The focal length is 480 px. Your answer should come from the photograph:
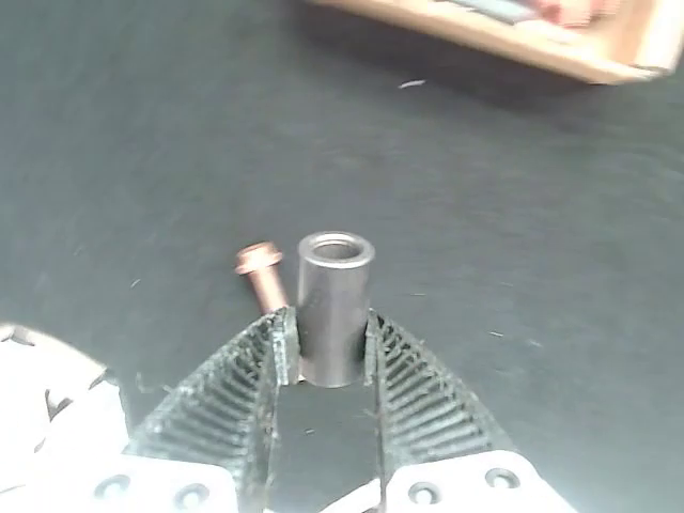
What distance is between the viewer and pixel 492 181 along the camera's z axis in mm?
245

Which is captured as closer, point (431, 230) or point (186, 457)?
point (186, 457)

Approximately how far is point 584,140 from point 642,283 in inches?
3.12

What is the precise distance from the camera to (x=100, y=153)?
0.857ft

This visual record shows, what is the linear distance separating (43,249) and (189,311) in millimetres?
89

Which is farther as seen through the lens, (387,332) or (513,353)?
(513,353)

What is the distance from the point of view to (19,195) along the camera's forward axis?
0.270m

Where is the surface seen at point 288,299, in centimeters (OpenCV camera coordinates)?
(-2.7, 2.7, 26.3)

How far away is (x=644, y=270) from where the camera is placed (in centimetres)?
24.6

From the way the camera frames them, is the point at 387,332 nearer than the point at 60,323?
Yes

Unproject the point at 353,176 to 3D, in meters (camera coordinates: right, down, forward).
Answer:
(0.008, -0.038, 0.251)

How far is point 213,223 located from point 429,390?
0.188 metres

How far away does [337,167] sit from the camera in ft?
0.822

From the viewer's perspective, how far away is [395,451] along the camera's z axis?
0.085m

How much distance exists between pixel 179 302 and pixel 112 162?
83mm

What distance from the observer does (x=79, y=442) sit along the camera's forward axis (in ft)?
0.942

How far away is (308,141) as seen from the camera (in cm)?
25.0
